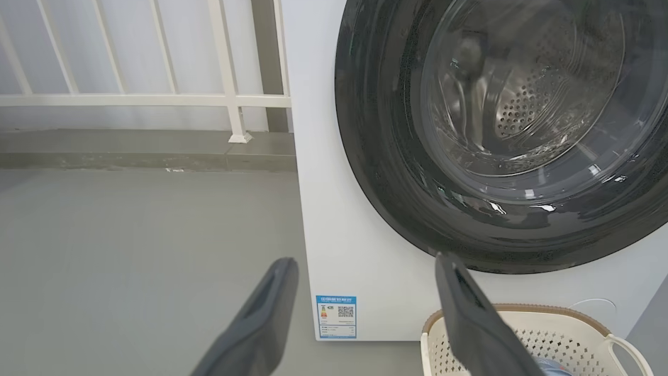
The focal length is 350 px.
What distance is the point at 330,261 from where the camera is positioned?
19.98 inches

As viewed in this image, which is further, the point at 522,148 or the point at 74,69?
the point at 74,69

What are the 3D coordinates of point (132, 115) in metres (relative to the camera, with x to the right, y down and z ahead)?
(-0.724, -0.259, 1.371)

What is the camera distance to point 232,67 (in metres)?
1.160

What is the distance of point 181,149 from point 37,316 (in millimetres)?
657

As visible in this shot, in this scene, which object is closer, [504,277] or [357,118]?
[357,118]

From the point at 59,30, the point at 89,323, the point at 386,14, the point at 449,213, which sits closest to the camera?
the point at 386,14

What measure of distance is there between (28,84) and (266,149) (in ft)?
2.609

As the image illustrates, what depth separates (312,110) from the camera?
40.7 cm

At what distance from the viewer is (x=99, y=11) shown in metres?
1.103

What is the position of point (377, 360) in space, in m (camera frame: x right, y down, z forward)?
(0.074, 0.293, 0.580)

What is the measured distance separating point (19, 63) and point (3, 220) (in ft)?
1.721

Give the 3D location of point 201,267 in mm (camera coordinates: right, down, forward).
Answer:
(-292, 178, 817)

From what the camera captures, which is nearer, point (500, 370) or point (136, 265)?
point (500, 370)

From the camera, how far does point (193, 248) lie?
0.876m

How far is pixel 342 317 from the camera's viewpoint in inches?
22.09

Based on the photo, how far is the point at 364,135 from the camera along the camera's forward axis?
15.42 inches

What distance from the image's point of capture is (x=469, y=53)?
397mm

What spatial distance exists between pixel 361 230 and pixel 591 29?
0.365 metres

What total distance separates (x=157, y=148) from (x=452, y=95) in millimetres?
1114

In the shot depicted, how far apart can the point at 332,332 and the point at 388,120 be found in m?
0.372

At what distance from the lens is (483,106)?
1.408ft

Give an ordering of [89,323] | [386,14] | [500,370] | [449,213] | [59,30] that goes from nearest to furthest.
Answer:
[500,370] → [386,14] → [449,213] → [89,323] → [59,30]
